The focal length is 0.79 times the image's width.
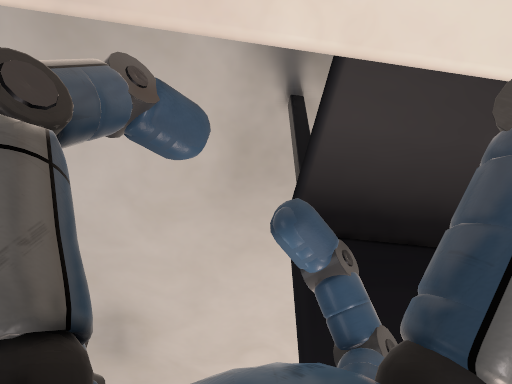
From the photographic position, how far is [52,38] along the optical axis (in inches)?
40.45

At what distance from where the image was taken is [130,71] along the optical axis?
86 millimetres

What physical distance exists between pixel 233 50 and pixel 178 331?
1.445m

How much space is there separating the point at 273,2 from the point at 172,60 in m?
0.861

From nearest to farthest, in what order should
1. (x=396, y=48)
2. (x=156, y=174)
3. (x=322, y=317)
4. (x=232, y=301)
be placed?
(x=396, y=48) < (x=322, y=317) < (x=156, y=174) < (x=232, y=301)

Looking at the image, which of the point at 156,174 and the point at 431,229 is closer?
the point at 431,229

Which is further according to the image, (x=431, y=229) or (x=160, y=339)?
(x=160, y=339)

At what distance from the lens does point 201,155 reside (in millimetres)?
1275

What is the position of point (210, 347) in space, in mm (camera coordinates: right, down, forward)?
(-234, 800, 2105)

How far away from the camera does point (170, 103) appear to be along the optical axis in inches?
3.64

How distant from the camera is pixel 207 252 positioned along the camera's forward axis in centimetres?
159.2

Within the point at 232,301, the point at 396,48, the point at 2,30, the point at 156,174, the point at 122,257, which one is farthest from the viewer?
the point at 232,301

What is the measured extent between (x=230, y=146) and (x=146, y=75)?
116.7 centimetres

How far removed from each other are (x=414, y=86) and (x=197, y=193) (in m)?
0.906

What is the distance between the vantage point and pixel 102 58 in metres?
1.063

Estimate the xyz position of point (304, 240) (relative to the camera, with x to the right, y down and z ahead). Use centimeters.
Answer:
(1.4, 1.4, 12.1)

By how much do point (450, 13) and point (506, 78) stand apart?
0.251 feet

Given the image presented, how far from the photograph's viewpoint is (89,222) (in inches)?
58.18

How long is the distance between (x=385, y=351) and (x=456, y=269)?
7.4 centimetres

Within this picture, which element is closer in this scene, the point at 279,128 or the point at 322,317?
the point at 322,317

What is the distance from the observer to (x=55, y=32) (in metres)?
1.017

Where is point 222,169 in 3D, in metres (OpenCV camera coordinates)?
(-0.107, -0.072, 1.313)

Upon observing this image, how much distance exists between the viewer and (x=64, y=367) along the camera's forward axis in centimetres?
4.5
